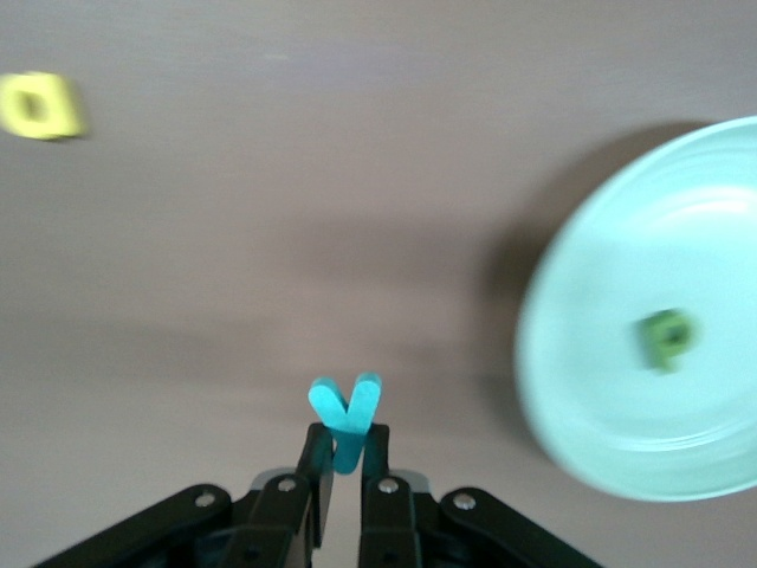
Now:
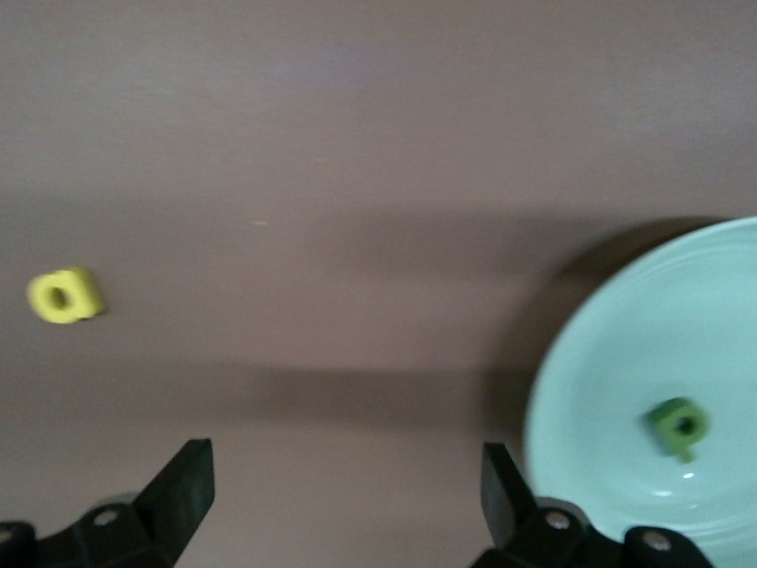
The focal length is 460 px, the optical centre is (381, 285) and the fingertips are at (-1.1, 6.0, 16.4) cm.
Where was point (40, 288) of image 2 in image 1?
[10, 89]
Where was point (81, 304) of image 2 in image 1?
[58, 118]
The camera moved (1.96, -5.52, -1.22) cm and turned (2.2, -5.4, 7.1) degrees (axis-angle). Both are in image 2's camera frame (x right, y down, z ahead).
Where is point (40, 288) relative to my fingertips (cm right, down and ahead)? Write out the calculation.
In image 1: (10, 89)
Lens distortion: small
Corrected for the turn = (10, 89) rotated by (-2.2, 5.4, -7.1) degrees = (63, 163)
Disparity in y = 163 − 288 = -125 px
Pixels from centre = 163 − 285 = -122 px
Depth = (focal length × move down − pixels from centre × move ahead) / disparity = (460 × (-5.52) − (-122) × (-1.22)) / (-125) = (-2539.2 − 148.84) / (-125) = -2688.04 / (-125) = 21.5 cm
Right of the camera ≈ -16.2 cm
Down from the camera ≈ 0.1 cm
Offset = (right, down, depth) − fingertips = (-16.2, 0.1, 21.5) − (-1.1, 6.0, 16.4) = (-15.1, -5.9, 5.1) cm
Between the fingers? no
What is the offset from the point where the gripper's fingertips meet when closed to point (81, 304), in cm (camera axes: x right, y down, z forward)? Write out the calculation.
In image 1: (58, 118)
Lens distortion: small
Corrected for the turn = (58, 118) rotated by (-2.2, 5.4, -7.1) degrees = (106, 182)
Disparity in y = 182 − 304 = -122 px
Pixels from centre = 182 − 285 = -103 px
Depth = (focal length × move down − pixels from centre × move ahead) / disparity = (460 × (-5.52) − (-103) × (-1.22)) / (-122) = (-2539.2 − 125.66) / (-122) = -2664.86 / (-122) = 21.8 cm
Right of the camera ≈ -14.4 cm
Down from the camera ≈ 0.9 cm
Offset = (right, down, depth) − fingertips = (-14.4, 0.9, 21.8) − (-1.1, 6.0, 16.4) = (-13.3, -5.1, 5.4) cm
Between the fingers? no
